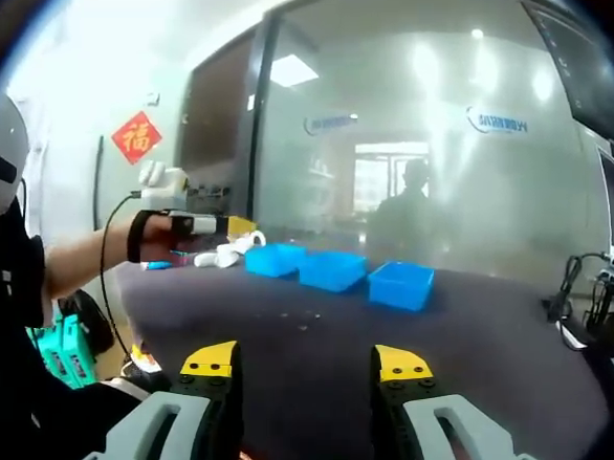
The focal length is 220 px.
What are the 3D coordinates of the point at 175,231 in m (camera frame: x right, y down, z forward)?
(-0.176, -0.001, 0.261)

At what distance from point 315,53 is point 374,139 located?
0.558 m

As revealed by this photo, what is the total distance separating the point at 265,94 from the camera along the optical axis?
990 millimetres

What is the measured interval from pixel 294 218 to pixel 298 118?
1.460 ft

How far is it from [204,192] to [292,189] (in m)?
0.799

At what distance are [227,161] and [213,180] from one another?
186 mm

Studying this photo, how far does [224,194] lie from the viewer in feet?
4.194

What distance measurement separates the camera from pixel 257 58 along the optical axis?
956 mm

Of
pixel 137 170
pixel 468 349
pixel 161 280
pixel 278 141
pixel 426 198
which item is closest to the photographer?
pixel 468 349

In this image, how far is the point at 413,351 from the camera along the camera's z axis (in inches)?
9.17

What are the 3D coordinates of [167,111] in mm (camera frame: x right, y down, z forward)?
(-1138, -986, 1361)

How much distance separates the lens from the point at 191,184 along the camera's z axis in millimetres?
1509

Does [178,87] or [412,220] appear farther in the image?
[178,87]

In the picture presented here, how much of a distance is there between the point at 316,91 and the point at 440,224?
0.728m

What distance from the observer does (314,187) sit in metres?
0.878

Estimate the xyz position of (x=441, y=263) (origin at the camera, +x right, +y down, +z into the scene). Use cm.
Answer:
(44.6, 10.6, 63.5)

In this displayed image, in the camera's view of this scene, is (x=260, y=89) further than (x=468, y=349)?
Yes

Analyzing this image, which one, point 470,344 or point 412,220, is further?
point 412,220

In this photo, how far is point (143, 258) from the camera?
255 mm

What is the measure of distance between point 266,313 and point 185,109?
1.898 meters

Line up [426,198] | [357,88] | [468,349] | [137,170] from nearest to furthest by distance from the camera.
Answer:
[468,349], [426,198], [357,88], [137,170]

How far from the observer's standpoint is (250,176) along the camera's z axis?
1.025 metres

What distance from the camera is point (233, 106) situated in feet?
3.870
